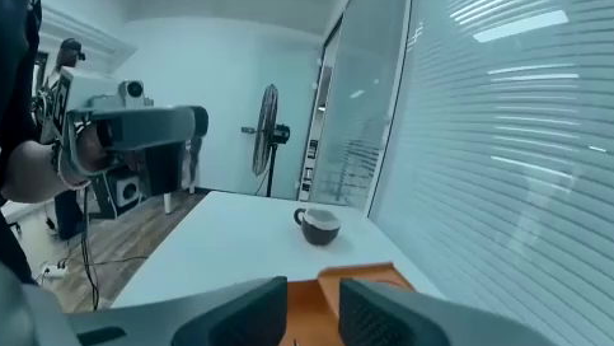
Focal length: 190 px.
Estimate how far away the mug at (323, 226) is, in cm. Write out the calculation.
True size: about 9.7 cm
Edges: (301, 225), (340, 228)
Size in the image = sqrt((340 - 301)^2 + (228 - 225)^2) = 39 px
Distance = focal length * true size / size in the image = 190 * 9.7 / 39 = 47.3 cm
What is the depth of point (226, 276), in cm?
30.8
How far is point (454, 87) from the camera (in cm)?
39.5
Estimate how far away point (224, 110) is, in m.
2.16
